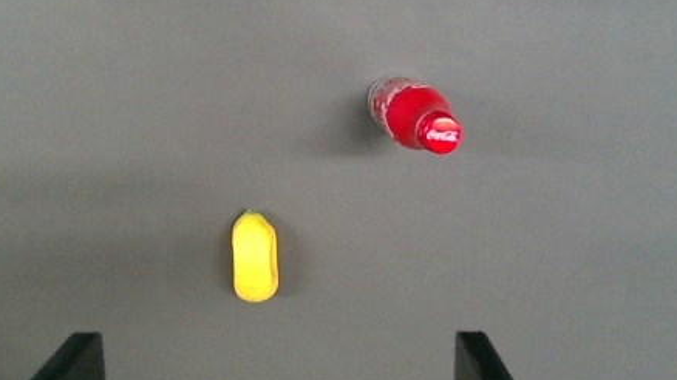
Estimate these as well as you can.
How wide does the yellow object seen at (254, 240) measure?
4.0 centimetres.
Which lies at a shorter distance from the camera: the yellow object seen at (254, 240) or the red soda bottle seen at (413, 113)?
The red soda bottle.
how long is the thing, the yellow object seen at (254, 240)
8.4 centimetres.
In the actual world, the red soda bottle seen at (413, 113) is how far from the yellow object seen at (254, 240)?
20.5 centimetres.
